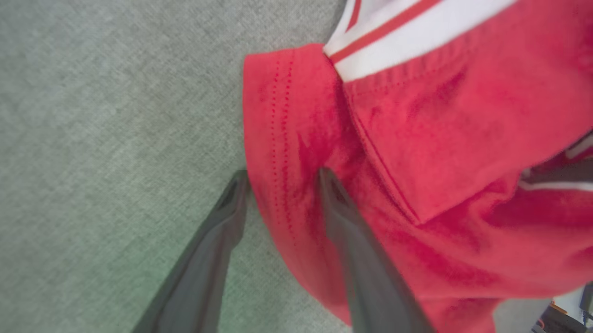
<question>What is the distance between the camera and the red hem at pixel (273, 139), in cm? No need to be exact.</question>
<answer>9 cm.</answer>
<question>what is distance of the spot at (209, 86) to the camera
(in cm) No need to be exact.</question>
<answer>9 cm.</answer>
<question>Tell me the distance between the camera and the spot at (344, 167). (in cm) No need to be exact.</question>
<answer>9 cm.</answer>
